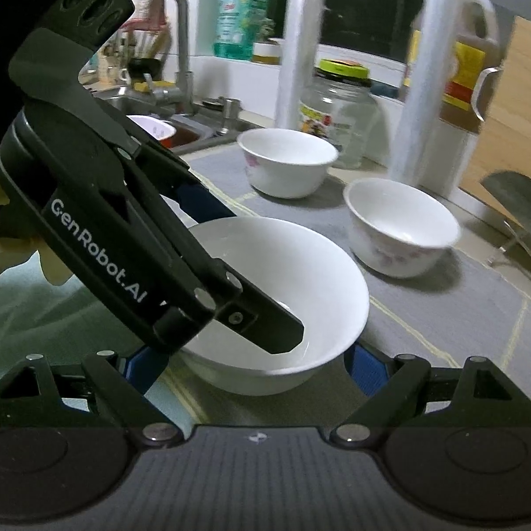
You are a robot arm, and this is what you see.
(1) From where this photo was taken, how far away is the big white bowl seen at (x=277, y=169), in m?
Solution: ~0.31 metres.
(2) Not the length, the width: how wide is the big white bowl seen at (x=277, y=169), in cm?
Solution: ~8 centimetres.
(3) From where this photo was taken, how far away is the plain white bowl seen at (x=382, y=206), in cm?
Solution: ~30 centimetres.
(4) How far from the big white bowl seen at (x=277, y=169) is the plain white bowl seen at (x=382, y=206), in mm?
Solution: ~110 millimetres.
